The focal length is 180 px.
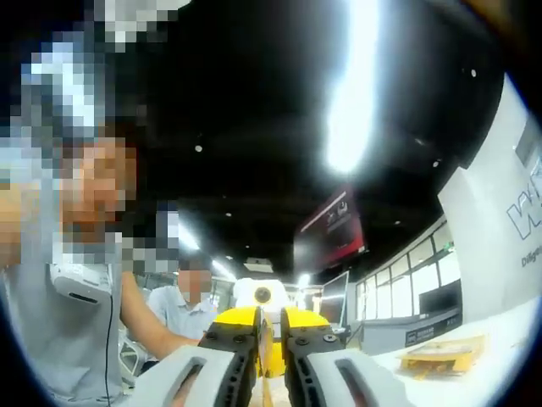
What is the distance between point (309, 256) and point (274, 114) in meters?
1.615

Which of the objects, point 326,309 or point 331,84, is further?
point 331,84

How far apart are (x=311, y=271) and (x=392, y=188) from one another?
8.291 ft

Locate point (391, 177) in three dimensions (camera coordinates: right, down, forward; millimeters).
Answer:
(1898, -702, 2396)

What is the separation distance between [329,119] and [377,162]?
39.54 inches

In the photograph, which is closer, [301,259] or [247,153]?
[301,259]

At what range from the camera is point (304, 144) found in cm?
212.0

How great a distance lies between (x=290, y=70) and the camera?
1.323 metres

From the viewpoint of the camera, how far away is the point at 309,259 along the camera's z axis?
1.112m

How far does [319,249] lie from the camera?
3.322 feet

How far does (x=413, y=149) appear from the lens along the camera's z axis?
73.72 inches

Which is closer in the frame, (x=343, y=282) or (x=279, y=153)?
(x=343, y=282)

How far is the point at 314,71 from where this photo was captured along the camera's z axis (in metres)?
1.305

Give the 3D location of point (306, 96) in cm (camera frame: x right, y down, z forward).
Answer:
(34.3, -134.7, 157.4)

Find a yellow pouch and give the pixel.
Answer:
(442, 354)

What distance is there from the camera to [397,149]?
1.955 meters

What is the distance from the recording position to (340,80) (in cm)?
135.1

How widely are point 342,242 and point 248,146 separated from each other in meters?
1.871
